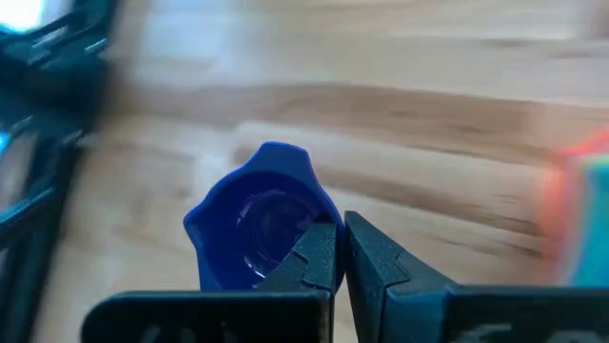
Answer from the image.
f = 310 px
1. What's the depth to the blue cup near (259,229)? Give it in centimetres. Format: JSON
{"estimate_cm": 12.3}
2. How far away from the viewer does pixel (591,173) sit? Give it in centimetres. Format: JSON
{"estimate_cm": 18.9}
3. Q: distance between pixel (158,48) and the blue cup near (259,229)? Give it in centimetres. Format: JSON
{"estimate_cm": 32.3}
4. From the camera, how far is pixel (49,160)? Give it in centimetres. Format: JSON
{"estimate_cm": 36.9}
5. Are the camera and pixel (294,154) separated by more than 4.2 cm? Format: JSON
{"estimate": true}
6. Can you tell how far pixel (398,250) is from the camera? Give it in centimetres. Format: JSON
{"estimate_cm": 7.6}
